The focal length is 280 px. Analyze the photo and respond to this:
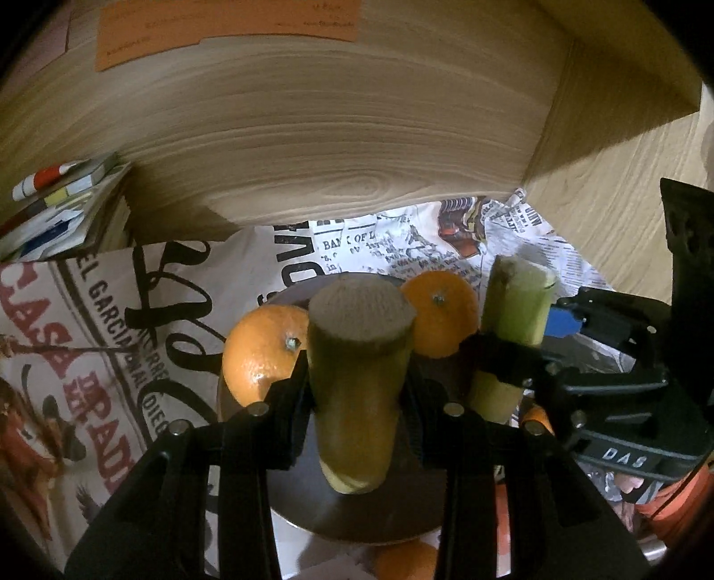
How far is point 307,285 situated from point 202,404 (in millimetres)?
119

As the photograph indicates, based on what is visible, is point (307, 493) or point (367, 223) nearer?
point (307, 493)

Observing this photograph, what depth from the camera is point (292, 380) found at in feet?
0.31

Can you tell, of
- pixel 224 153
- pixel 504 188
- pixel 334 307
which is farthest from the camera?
pixel 504 188

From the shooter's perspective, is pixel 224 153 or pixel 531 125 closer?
pixel 224 153

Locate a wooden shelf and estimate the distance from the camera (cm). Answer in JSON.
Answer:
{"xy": [335, 112], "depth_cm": 20.0}

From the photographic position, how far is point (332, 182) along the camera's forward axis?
0.25 metres

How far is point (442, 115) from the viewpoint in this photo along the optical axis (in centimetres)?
23.8

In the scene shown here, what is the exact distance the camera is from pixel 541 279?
0.10 metres

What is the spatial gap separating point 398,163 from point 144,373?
303 millimetres

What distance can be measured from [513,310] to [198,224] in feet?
0.82

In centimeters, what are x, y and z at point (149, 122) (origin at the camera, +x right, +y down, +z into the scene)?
(-15.7, -12.4, 13.3)

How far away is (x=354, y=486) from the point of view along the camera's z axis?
0.360ft

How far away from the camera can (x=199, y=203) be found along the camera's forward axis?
0.672 feet

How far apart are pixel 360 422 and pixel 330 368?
0.085ft

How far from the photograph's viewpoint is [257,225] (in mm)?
249

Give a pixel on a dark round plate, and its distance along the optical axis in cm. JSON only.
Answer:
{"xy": [357, 513], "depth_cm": 11.2}

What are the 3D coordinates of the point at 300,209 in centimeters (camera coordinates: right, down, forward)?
(-5.6, -7.7, 25.9)

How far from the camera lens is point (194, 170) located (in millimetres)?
182
